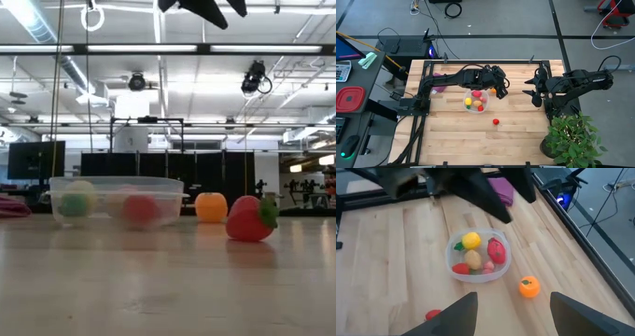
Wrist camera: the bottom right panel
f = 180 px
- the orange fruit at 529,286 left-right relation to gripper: Right.
